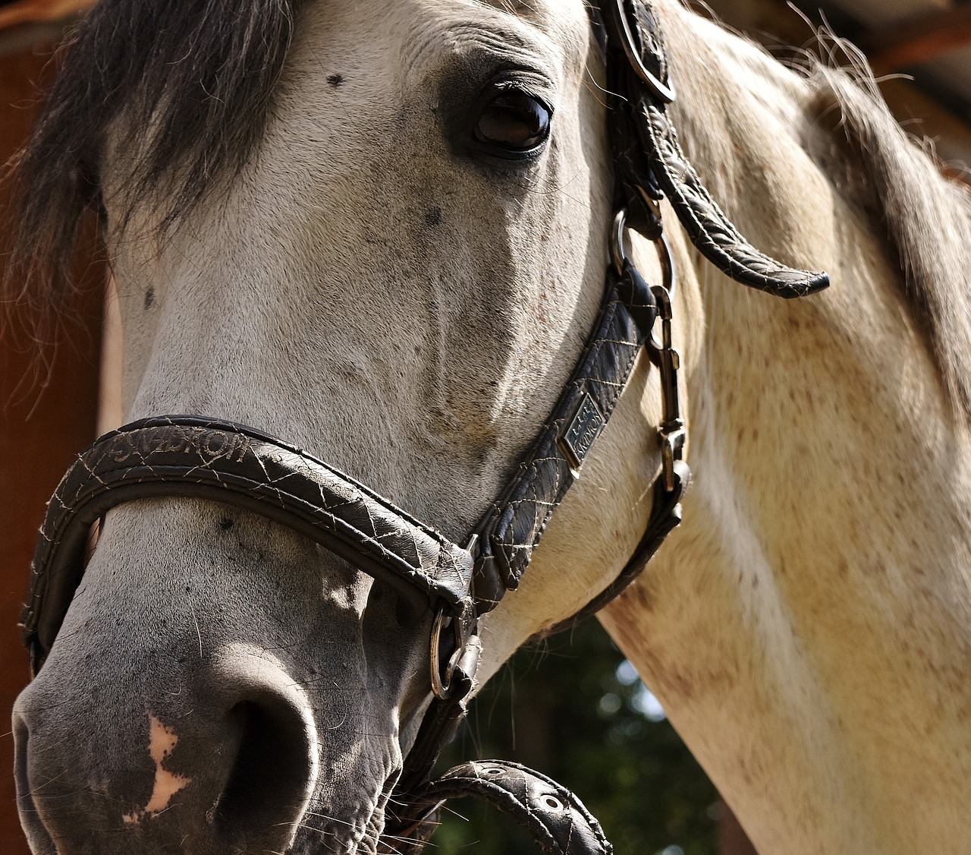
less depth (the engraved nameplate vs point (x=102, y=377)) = the engraved nameplate
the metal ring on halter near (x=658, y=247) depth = 34.9 inches
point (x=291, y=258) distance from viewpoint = 29.6 inches
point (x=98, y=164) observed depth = 33.3 inches
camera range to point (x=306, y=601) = 27.9 inches
